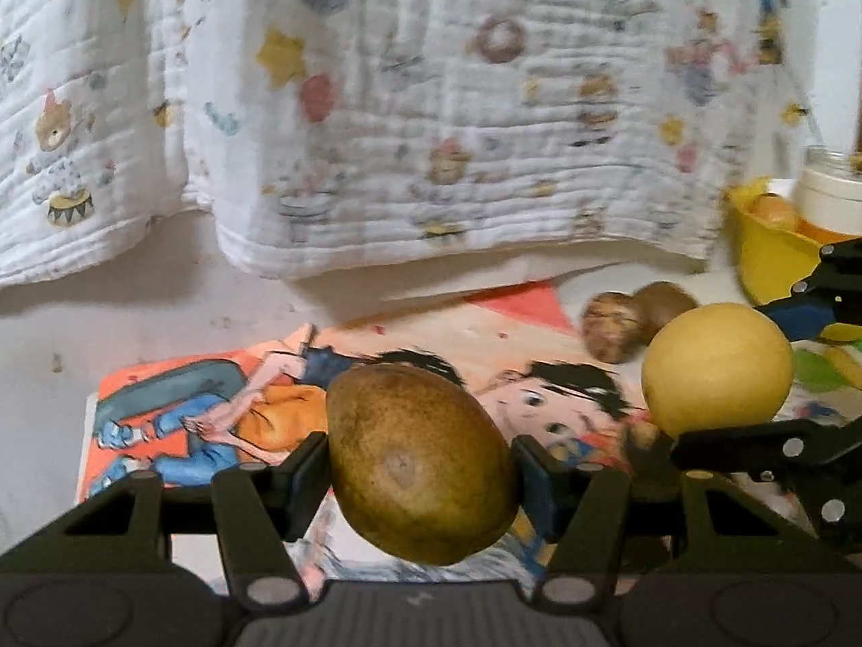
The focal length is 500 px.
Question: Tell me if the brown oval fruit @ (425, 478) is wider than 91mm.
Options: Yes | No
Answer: No

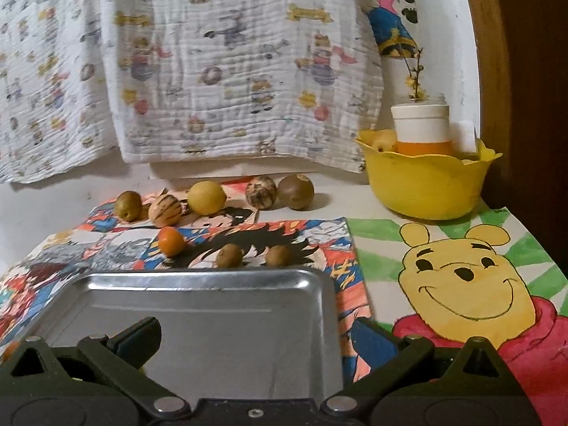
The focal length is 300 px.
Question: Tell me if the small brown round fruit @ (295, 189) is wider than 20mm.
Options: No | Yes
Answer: Yes

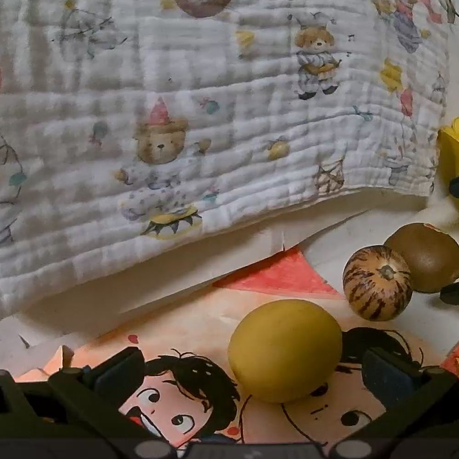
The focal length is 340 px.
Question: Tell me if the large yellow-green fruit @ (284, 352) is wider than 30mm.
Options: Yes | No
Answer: Yes

